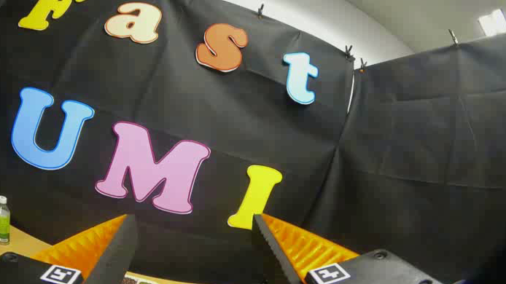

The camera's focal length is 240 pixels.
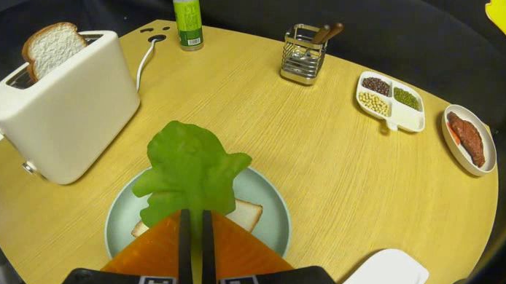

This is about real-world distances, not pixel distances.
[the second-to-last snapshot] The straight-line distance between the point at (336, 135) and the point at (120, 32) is 42 inches.
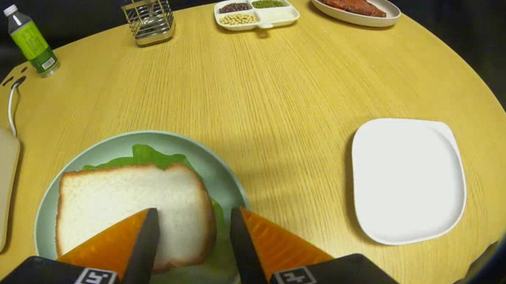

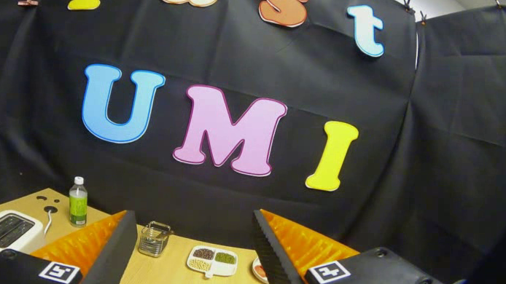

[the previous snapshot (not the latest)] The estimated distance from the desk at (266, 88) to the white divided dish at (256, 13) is 8 inches.
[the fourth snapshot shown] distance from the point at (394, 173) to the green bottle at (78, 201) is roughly 46 inches
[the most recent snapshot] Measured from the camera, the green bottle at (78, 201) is 23 inches away.
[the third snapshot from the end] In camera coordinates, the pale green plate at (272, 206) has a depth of 10 inches.
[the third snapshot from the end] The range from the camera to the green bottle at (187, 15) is 17 inches.
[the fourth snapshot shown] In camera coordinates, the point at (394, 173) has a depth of 34 inches.
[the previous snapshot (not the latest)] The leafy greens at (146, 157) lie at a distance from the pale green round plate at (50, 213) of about 5 inches.
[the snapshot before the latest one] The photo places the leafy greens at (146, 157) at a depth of 8 inches.
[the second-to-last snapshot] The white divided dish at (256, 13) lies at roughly 14 inches from the camera.
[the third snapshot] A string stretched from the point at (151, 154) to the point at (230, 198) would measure 3 inches.
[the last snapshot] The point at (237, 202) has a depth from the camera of 32 inches.
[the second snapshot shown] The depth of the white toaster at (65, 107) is 8 inches.
